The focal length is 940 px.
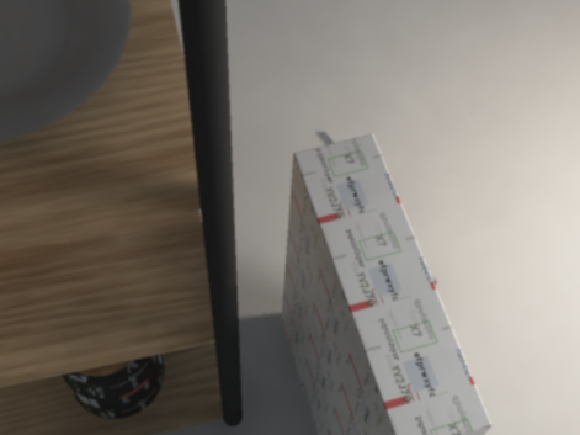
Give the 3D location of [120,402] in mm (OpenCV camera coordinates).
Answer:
(-143, 156, 790)

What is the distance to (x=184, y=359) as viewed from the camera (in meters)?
0.865

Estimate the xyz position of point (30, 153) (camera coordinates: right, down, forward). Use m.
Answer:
(-0.137, -0.034, 0.492)

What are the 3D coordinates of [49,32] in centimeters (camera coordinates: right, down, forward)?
(-13.5, -10.4, 52.3)

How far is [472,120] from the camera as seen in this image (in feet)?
3.286

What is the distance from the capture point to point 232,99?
1.004 m

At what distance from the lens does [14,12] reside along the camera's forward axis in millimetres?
529

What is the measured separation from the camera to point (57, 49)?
1.699 ft

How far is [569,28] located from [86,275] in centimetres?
64.7

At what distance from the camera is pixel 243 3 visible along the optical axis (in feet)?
3.491

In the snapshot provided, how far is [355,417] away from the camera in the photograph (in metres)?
0.642

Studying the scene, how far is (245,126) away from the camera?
989 mm

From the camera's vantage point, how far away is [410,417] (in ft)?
1.776

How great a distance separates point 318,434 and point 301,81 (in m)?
0.382
